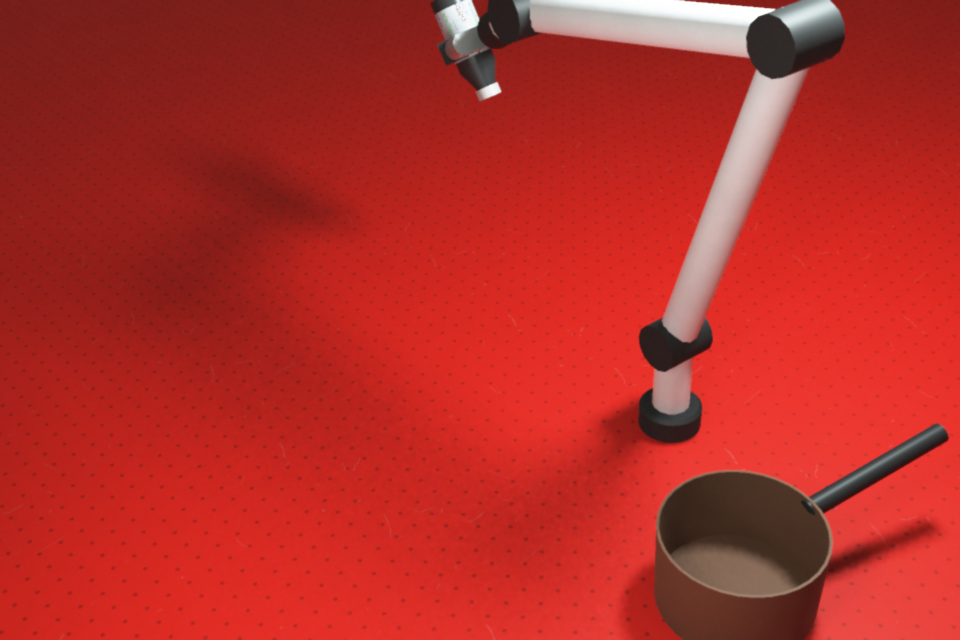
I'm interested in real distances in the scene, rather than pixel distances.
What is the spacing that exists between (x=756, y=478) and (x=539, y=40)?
1390mm

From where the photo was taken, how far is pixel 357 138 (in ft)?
6.747

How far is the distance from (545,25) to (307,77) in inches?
45.65

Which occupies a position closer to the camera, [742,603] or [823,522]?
[742,603]

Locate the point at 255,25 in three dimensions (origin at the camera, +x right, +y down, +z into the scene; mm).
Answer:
(-482, -632, 2501)

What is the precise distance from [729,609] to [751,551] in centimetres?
16.1

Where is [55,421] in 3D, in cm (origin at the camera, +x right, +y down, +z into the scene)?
(-53.4, 12.8, 146.4)

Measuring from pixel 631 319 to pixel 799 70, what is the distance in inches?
24.34

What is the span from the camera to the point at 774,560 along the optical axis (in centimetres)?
122.9

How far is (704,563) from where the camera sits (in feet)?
4.033

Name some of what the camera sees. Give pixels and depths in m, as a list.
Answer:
- bottle (477, 62): 1.450 m

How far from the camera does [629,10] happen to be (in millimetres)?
1120

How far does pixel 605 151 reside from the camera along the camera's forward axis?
6.502ft

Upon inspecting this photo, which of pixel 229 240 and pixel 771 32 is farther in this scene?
pixel 229 240

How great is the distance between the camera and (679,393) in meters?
1.359

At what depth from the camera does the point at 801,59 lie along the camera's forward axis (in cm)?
99.7

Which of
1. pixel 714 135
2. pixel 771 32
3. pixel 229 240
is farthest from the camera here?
pixel 714 135

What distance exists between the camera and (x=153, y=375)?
1.532 metres
